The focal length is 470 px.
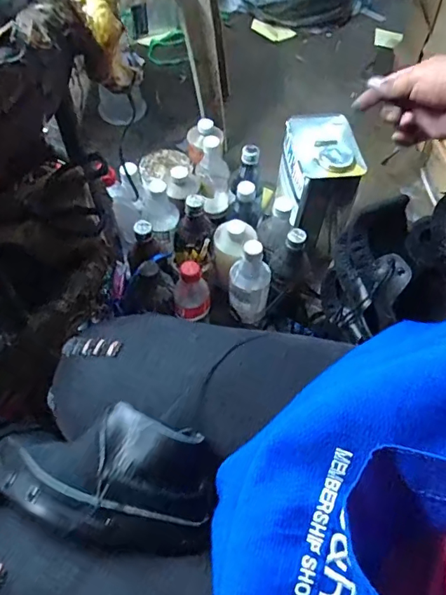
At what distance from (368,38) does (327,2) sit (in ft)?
0.560

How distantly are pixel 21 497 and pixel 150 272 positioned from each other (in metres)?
0.468

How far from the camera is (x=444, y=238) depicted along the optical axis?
2.268 feet

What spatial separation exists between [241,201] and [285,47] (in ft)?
2.560

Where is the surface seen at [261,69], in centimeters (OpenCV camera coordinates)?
(10.0, -59.5, 123.9)

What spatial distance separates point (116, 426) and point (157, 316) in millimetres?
118

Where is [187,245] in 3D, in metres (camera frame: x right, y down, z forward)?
(-0.061, -0.088, 0.807)

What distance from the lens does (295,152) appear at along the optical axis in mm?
797

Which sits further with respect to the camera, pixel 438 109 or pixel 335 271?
pixel 335 271

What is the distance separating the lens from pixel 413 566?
7.40 inches

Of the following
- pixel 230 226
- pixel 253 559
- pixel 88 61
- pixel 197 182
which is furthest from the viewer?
pixel 197 182

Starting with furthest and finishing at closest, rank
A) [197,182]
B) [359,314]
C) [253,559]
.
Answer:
[197,182], [359,314], [253,559]

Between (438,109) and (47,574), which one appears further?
(438,109)

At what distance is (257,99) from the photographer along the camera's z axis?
118.4cm

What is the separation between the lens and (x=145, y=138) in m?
1.162

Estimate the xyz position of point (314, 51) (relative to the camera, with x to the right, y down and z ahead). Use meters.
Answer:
(0.260, -0.695, 1.342)

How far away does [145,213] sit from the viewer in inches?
33.01

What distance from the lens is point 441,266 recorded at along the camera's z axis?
639 millimetres

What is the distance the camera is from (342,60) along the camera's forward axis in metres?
1.331

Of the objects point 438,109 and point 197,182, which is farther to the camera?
point 197,182

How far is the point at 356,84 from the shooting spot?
127.9 cm

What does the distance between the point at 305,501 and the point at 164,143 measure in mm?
1094

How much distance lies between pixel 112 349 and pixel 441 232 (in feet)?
1.799
